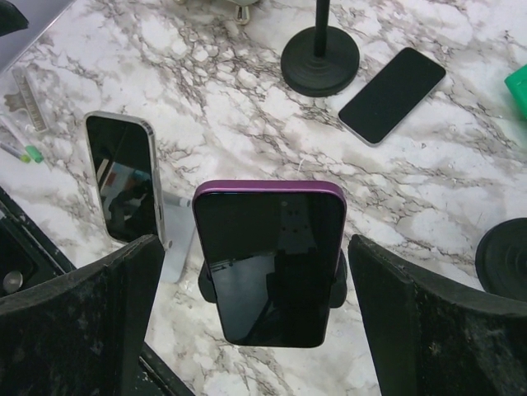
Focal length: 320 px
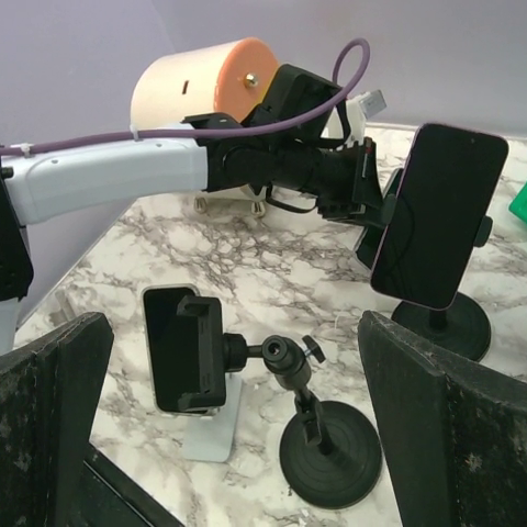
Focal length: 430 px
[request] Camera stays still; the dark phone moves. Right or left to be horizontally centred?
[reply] right
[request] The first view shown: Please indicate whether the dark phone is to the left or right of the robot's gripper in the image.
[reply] left
